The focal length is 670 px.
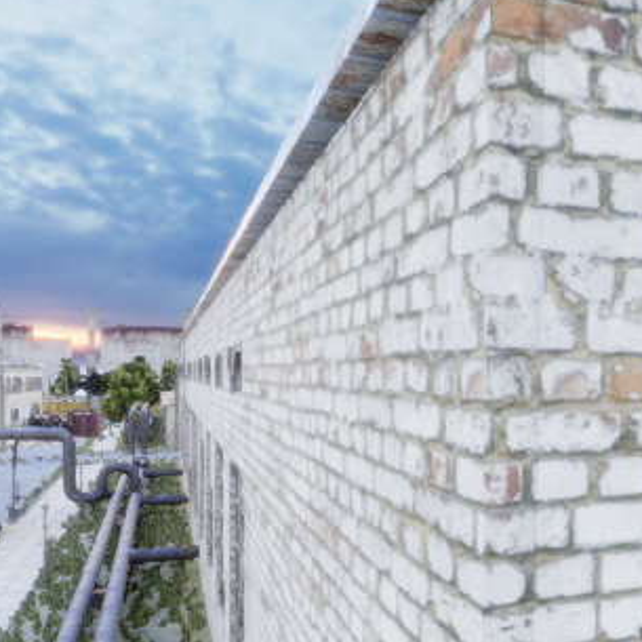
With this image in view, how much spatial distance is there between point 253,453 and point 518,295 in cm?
894

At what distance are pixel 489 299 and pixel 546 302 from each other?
0.31 metres

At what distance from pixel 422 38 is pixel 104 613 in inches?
847

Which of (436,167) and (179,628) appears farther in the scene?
(179,628)

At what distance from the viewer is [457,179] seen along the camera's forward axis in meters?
3.61

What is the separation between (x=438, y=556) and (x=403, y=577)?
26.2 inches

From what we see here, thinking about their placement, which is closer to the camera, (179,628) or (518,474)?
(518,474)

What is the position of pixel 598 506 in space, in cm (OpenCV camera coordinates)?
(145, 96, 327)

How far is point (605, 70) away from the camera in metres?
3.45

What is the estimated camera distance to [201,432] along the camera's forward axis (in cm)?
2907

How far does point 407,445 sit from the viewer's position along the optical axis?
421 centimetres

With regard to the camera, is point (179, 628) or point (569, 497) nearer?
point (569, 497)

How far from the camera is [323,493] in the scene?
21.2 ft

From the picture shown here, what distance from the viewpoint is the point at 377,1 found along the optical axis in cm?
408

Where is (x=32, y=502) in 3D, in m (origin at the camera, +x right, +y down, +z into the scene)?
(-19.29, 12.51, 46.81)

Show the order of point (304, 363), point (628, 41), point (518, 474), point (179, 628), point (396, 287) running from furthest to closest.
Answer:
point (179, 628) → point (304, 363) → point (396, 287) → point (628, 41) → point (518, 474)

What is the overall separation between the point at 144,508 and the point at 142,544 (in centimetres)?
764

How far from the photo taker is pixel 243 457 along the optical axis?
517 inches

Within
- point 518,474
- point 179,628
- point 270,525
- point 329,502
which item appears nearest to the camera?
point 518,474

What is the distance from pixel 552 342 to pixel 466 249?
2.12 feet

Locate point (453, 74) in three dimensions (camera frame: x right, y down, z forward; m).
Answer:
(0.72, -1.28, 3.72)

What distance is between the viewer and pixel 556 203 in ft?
10.9

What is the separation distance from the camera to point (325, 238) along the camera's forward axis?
658cm
